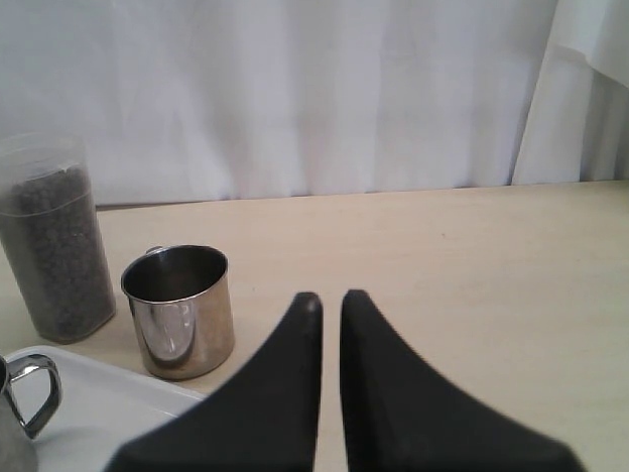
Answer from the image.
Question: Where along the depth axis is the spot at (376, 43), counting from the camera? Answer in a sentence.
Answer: In this image, the depth of the spot at (376, 43) is roughly 62.5 cm.

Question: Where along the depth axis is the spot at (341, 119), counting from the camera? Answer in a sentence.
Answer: In this image, the depth of the spot at (341, 119) is roughly 67.4 cm.

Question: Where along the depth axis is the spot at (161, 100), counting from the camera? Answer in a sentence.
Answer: In this image, the depth of the spot at (161, 100) is roughly 64.8 cm.

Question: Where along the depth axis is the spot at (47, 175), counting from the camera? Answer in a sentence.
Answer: In this image, the depth of the spot at (47, 175) is roughly 38.3 cm.

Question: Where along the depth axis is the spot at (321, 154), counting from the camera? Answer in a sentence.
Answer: In this image, the depth of the spot at (321, 154) is roughly 69.8 cm.

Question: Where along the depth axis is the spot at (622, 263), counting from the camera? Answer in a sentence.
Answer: In this image, the depth of the spot at (622, 263) is roughly 55.2 cm.

